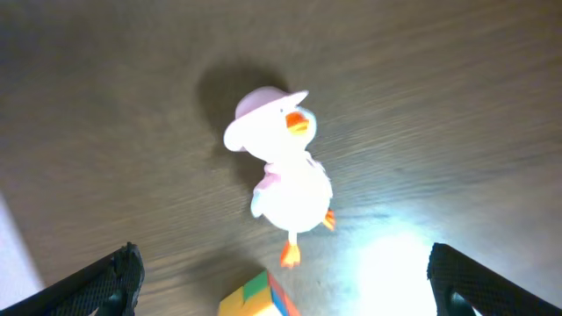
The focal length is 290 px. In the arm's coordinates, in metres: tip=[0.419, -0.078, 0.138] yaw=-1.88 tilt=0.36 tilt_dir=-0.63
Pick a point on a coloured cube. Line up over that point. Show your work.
Coloured cube: pixel (260, 298)
Going straight down, the gripper lands at: (261, 196)
Offset right in the picture ≈ -0.001 m
Offset up in the picture ≈ -0.083 m
Picture right, in the arm's axes = (cos(yaw), sin(yaw)) = (cos(-1.88), sin(-1.88)) = (-0.304, -0.953)
Picture up, in the arm's axes = (-sin(yaw), cos(yaw)) = (0.953, -0.304)
Move = offset right × picture right + offset up × picture up = -0.001 × (-0.304, -0.953) + (-0.083) × (0.953, -0.304) = (-0.079, 0.026) m
Target = tip + move = (0.419, -0.078) + (-0.079, 0.026) = (0.340, -0.052) m
Distance to move = √((-0.079)² + 0.026²) = 0.083 m
Lined up to begin with (within 0.02 m)? 0.083 ≥ 0.02, so no
